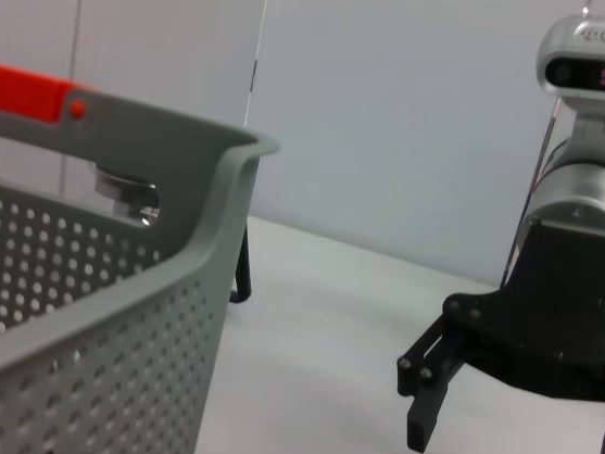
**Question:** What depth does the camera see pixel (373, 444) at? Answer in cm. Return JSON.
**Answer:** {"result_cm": 42.3}

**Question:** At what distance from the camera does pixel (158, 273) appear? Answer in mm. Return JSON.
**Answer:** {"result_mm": 210}

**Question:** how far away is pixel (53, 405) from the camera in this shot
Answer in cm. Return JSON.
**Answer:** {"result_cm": 17.9}

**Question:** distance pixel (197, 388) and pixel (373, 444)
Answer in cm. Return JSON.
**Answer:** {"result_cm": 17.8}

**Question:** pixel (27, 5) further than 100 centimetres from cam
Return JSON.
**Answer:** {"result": false}

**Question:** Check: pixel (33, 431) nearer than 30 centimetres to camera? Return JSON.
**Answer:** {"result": true}

